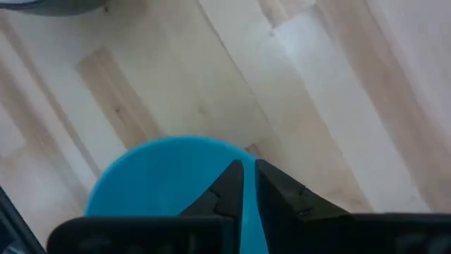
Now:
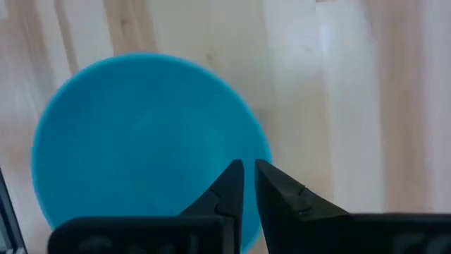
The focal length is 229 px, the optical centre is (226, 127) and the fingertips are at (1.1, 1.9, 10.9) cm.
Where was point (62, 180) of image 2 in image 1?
out of view
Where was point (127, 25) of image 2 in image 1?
[121, 110]
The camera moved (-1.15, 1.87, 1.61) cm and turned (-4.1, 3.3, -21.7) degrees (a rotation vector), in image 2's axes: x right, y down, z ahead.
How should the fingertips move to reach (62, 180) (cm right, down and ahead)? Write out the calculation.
In image 1: out of view, so can't triangulate
Depth ≈ 14.1 cm
Right of the camera = (x − centre x) × depth / focal length = (62 − 226) × 14.1 / 229 = -10.1 cm
Down from the camera = (y − centre y) × depth / focal length = (180 − 127) × 14.1 / 229 = 3.3 cm
Offset = (right, down, depth) − fingertips = (-10.1, 3.3, 14.1) − (1.1, 1.9, 10.9) = (-11.2, 1.4, 3.2) cm
If I closed now, would that point be between the fingertips? no
